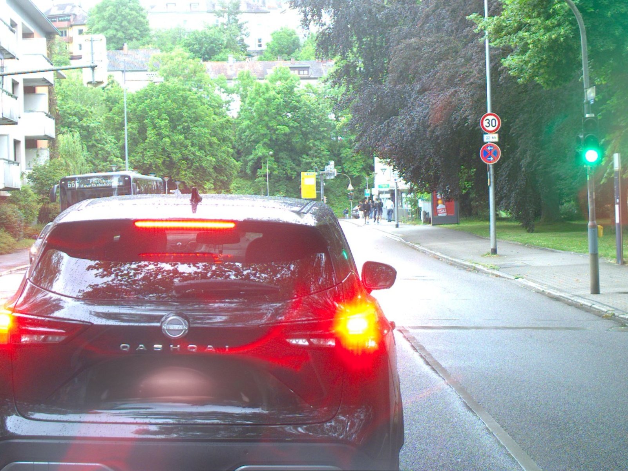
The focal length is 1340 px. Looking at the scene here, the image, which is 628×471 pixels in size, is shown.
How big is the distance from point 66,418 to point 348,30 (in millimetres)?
59022

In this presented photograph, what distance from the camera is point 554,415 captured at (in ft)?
33.8

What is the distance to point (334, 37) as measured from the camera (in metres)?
65.4

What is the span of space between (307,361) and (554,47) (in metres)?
27.7

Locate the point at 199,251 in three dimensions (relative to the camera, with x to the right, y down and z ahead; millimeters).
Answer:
(-436, 60, 5136)

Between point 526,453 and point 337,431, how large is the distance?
3816 mm

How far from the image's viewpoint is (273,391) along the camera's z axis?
17.4 feet

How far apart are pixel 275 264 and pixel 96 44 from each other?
31.1m

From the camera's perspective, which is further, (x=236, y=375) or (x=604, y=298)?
(x=604, y=298)

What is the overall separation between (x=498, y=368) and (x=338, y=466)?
8635mm

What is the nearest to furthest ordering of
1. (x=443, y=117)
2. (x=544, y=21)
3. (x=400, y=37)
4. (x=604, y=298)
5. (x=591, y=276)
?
(x=604, y=298), (x=591, y=276), (x=544, y=21), (x=443, y=117), (x=400, y=37)

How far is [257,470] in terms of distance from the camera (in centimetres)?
509

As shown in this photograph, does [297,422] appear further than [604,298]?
No

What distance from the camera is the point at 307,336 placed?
5152 millimetres

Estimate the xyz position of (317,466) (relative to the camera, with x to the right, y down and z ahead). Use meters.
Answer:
(0.01, 0.87, 5.11)

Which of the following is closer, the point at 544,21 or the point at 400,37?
the point at 544,21

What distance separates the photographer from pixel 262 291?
17.2ft

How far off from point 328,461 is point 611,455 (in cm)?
411

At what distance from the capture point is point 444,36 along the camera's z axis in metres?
50.0

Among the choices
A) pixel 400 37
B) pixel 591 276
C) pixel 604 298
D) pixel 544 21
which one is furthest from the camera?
pixel 400 37

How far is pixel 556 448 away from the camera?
893cm

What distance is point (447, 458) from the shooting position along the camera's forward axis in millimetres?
8501

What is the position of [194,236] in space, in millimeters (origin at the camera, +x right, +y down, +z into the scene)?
(-485, 6, 5466)
